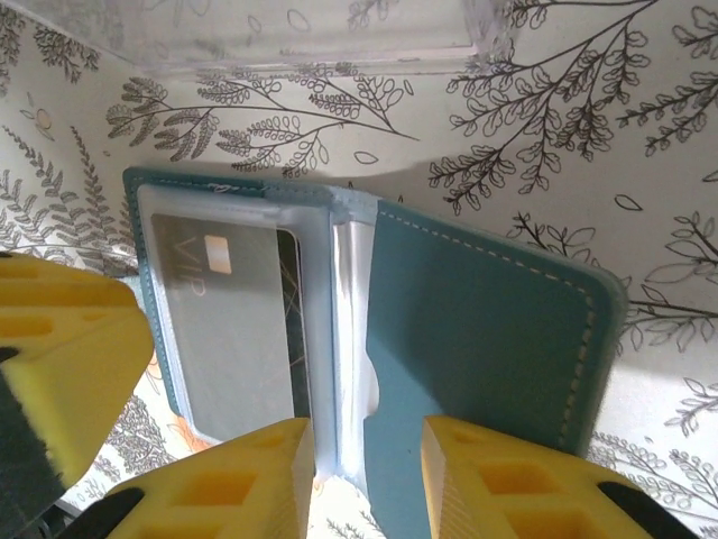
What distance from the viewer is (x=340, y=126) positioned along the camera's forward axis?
11.3cm

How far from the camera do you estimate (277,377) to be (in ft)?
0.450

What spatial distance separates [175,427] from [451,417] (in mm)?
156

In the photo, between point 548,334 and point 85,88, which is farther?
point 85,88

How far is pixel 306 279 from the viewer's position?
0.122 meters

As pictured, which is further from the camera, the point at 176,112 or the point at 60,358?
the point at 176,112

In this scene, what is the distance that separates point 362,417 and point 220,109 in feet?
0.333

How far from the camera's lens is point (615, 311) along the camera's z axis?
0.064 m

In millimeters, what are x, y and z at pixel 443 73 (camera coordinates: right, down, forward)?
(18, -44, 98)

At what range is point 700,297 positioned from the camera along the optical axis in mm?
92

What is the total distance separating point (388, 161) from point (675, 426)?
0.094 meters

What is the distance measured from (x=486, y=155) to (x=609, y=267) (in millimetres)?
37

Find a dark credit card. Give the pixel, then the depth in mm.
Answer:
(230, 326), 138 mm

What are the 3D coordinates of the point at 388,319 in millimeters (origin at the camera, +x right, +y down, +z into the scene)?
(6, 12, 102)

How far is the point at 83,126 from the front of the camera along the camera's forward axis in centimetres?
15.5

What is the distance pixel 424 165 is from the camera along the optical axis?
0.108 meters

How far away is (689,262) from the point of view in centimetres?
9.1

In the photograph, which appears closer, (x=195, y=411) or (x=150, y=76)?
(x=150, y=76)

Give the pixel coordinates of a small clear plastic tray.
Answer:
[281,28]
